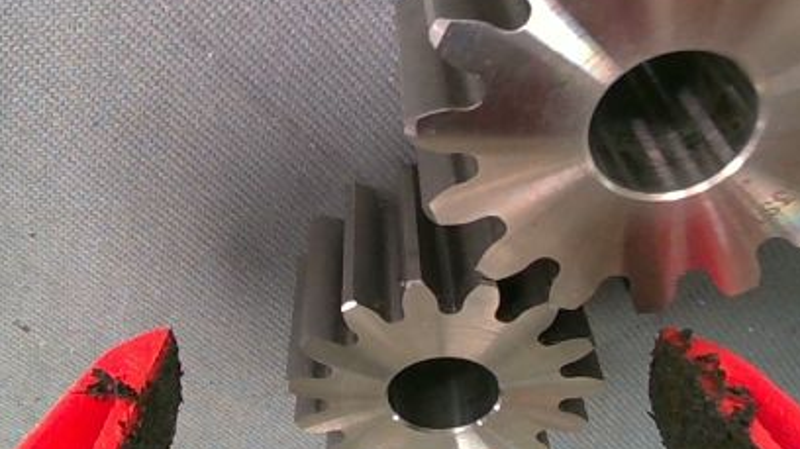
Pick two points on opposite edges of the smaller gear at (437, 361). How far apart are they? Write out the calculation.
Physical size ~ 4.1 cm
Endpoints: (303, 261), (545, 442)
Apparent size = sqrt((545 - 303)**2 + (442 - 261)**2) = 302 px
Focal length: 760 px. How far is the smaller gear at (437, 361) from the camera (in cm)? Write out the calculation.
Depth = focal length * physical size / apparent size = 760 * 4.1 / 302 = 10.3 cm
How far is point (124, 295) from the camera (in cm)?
12.4
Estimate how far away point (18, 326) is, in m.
0.128
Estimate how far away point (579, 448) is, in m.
0.144
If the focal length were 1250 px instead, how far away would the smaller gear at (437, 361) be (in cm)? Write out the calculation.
Depth = focal length * physical size / apparent size = 1250 * 4.1 / 302 = 17.0 cm
